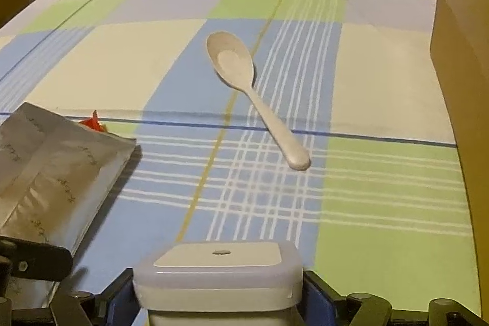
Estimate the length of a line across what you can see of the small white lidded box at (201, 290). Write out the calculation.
Actual span ≈ 5.0 cm
Opposite edges: (135, 290), (301, 290)
Apparent span = 301 − 135 = 166 px
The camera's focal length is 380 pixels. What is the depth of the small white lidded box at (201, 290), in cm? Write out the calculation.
Distance = focal length × actual span ÷ apparent span = 380 × 5.0 ÷ 166 = 11.4 cm
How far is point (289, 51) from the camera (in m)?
0.330
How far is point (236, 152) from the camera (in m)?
0.255
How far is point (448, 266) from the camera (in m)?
0.177
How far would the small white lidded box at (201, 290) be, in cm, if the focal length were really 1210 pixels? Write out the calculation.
Distance = focal length × actual span ÷ apparent span = 1210 × 5.0 ÷ 166 = 36.4 cm
